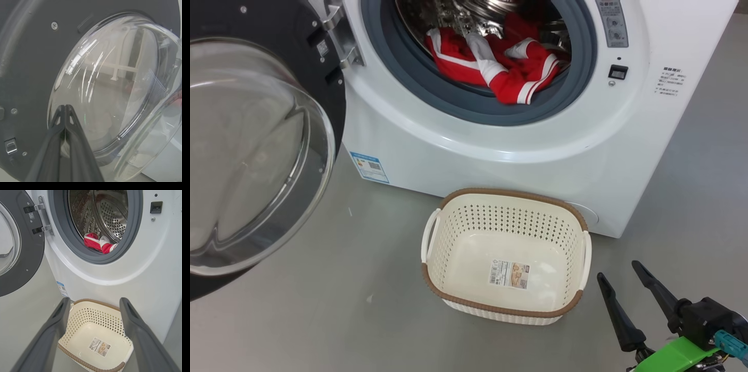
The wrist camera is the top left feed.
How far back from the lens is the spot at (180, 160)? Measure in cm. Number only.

48.2

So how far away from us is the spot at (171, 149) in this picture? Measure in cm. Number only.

48.7

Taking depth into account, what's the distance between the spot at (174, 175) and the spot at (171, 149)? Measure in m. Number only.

0.113

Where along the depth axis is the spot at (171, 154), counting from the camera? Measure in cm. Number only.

49.1

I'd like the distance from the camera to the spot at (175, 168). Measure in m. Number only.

0.503

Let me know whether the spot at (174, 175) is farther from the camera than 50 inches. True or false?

false

